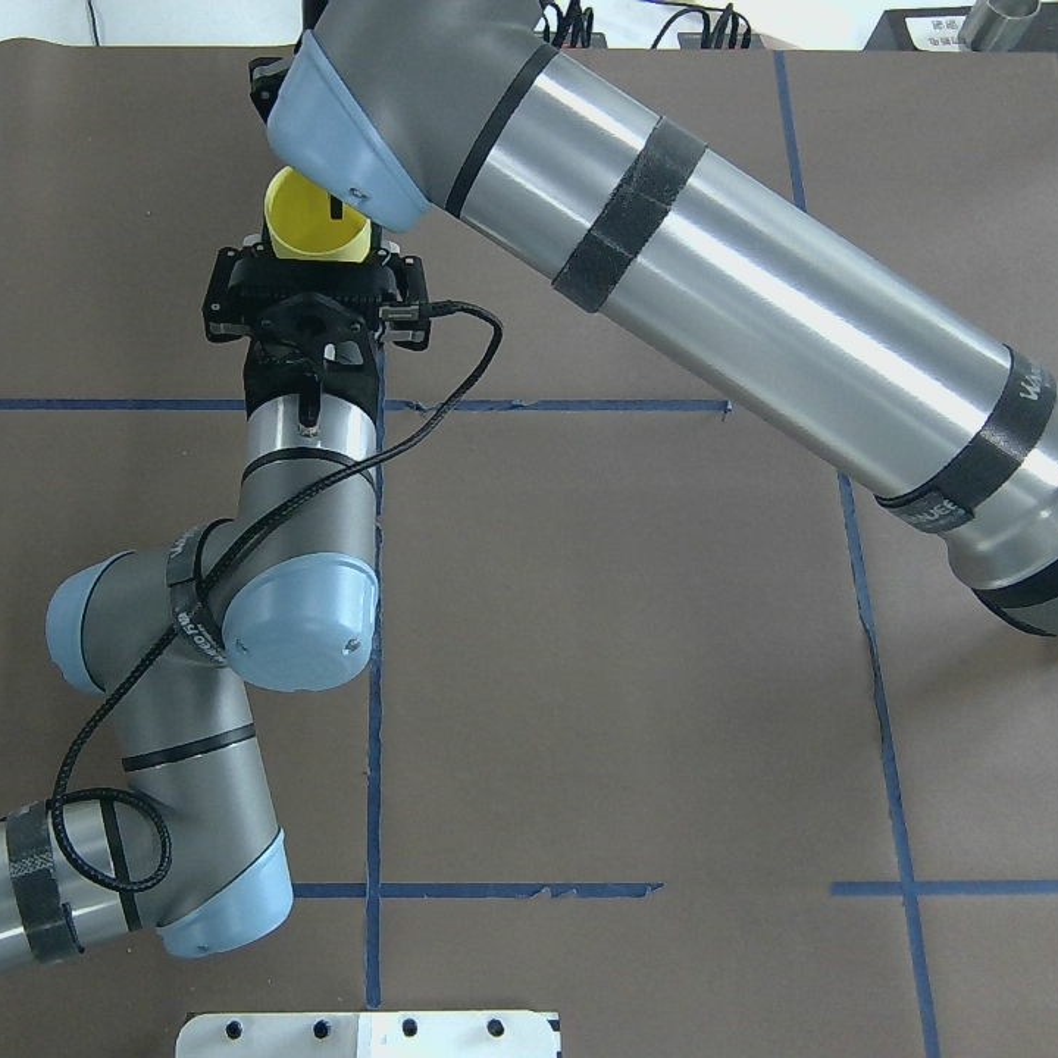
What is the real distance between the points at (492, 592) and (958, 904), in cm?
41.3
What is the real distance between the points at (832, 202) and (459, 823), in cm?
67.7
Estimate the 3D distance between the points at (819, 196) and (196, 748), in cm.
79.2
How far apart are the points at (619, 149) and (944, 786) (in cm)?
62.6
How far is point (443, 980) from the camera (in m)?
0.73
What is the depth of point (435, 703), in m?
0.81
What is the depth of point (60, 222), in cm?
96.3
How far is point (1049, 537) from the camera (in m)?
0.39
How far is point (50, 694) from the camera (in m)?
0.80
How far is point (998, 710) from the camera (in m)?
0.81
